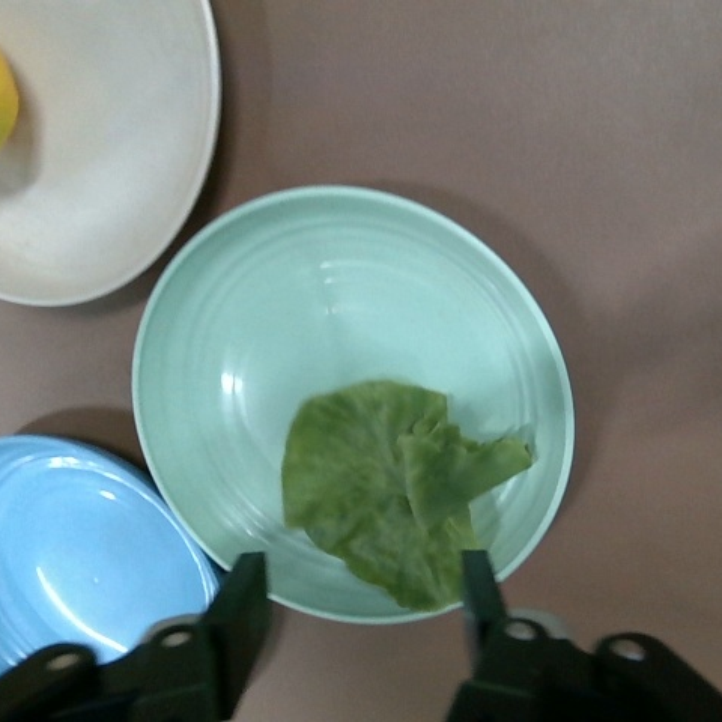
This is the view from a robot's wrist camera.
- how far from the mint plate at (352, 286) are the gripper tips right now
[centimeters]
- 12.3 cm
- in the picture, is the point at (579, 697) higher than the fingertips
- no
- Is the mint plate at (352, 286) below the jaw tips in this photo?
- no
